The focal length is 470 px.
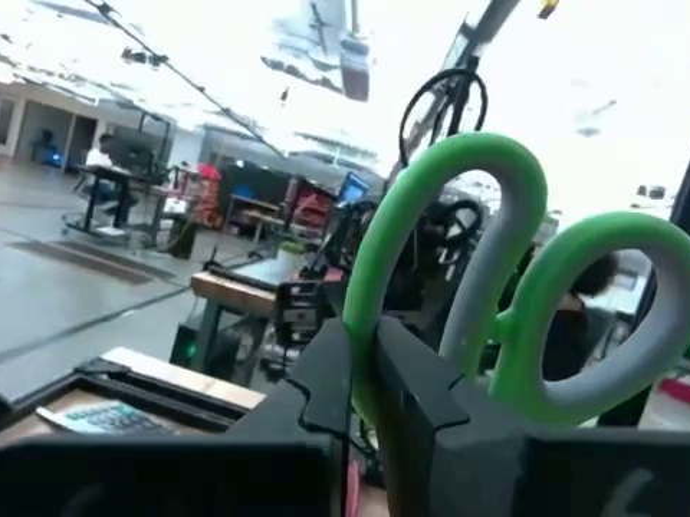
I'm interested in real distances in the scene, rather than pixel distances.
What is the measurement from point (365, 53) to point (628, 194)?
2.79 metres

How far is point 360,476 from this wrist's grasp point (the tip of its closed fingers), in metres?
0.60

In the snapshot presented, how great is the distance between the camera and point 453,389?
72mm

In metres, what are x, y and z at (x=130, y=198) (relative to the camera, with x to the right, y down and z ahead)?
(-2.641, -0.732, 5.574)

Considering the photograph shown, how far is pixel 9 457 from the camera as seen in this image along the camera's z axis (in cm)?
3.3

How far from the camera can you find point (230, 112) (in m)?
5.28

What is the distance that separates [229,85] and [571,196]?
3.79m

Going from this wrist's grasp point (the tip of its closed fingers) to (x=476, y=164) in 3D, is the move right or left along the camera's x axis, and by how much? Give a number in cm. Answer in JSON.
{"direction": "right", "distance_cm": 2.5}

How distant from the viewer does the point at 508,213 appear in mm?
111

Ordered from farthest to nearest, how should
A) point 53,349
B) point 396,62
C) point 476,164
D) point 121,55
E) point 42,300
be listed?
point 121,55
point 396,62
point 42,300
point 53,349
point 476,164

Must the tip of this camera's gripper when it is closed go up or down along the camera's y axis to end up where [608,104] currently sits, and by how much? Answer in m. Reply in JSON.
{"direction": "up", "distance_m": 1.375}

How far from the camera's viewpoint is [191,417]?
2.166ft

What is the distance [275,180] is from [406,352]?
17.951 feet

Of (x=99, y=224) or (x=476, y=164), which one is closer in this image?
(x=476, y=164)

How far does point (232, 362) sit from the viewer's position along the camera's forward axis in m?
2.38

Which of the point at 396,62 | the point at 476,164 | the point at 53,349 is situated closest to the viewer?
the point at 476,164

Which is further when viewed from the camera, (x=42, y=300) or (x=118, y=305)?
(x=118, y=305)

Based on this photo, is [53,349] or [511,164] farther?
[53,349]

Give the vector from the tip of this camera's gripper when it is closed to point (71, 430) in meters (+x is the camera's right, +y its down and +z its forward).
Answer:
(-0.311, 0.172, 0.390)

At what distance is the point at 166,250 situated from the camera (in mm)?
5632

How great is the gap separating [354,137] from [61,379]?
4.85 meters

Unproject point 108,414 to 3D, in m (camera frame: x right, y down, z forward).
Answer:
(-0.308, 0.203, 0.585)

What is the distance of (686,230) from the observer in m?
0.61

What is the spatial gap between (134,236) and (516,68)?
15.050 feet

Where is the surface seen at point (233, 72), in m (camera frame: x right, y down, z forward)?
(-1.268, -2.114, 5.224)

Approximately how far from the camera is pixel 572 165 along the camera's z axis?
4406 mm

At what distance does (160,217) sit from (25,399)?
537.3 cm
